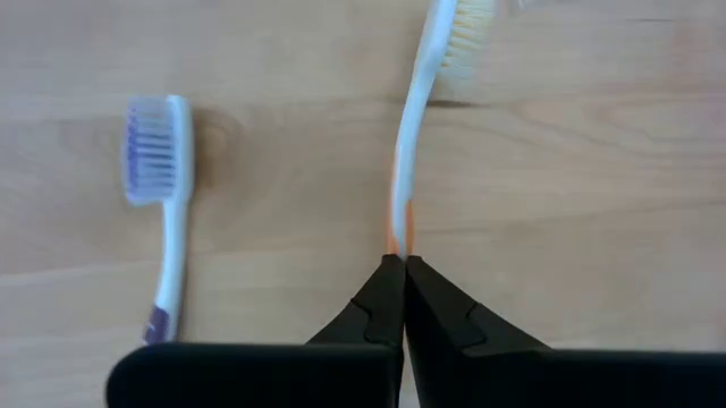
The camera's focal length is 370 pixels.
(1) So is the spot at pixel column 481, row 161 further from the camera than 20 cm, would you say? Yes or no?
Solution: No
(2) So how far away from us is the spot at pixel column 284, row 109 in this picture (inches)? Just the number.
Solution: 4.7
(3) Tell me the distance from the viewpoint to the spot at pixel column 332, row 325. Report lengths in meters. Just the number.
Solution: 0.065
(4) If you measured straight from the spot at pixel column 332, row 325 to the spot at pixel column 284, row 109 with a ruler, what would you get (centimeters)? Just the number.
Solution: 7.9
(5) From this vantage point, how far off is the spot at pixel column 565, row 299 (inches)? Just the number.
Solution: 5.5
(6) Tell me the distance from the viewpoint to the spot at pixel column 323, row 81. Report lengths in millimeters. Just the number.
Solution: 120
